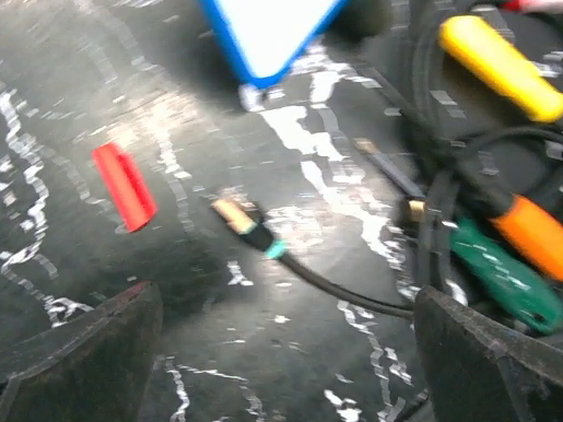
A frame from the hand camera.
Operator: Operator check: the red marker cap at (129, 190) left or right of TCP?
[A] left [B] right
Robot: A
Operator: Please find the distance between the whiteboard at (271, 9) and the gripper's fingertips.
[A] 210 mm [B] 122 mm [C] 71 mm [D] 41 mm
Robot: B
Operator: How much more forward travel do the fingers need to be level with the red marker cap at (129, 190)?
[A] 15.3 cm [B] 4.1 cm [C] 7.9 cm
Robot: C
